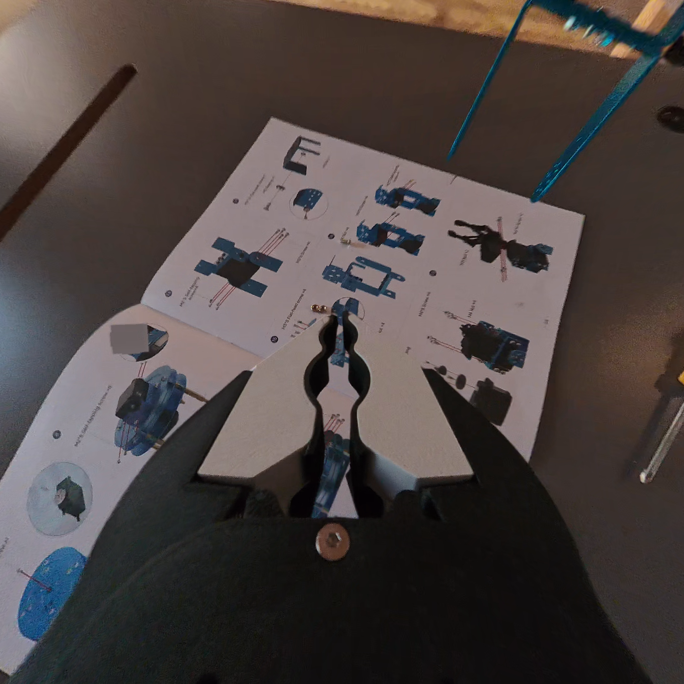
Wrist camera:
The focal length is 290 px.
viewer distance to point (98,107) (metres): 0.29
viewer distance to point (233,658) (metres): 0.04
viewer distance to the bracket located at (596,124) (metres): 0.15
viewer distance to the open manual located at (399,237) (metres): 0.23
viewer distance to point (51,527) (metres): 0.17
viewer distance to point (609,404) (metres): 0.19
